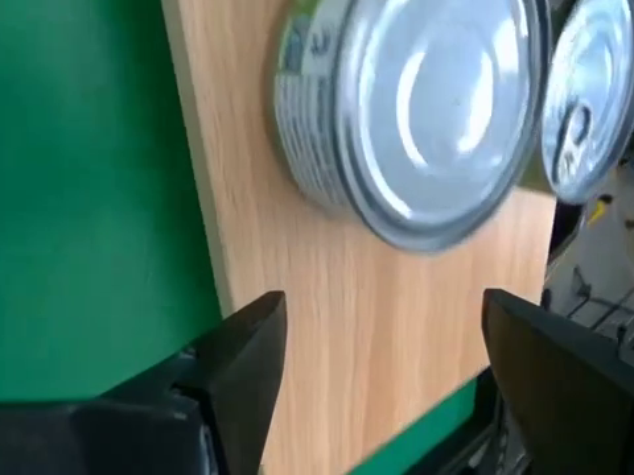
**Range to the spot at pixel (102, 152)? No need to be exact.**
14 cm

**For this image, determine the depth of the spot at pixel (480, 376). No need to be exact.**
33 cm

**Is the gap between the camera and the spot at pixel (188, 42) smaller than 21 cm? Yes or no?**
yes

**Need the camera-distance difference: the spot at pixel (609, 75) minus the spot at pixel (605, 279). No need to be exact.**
-276 cm

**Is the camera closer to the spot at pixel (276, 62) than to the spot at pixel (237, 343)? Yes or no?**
no

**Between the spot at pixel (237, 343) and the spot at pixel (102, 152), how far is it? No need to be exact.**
9 cm

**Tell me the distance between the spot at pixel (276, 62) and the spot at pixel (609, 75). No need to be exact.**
14 cm

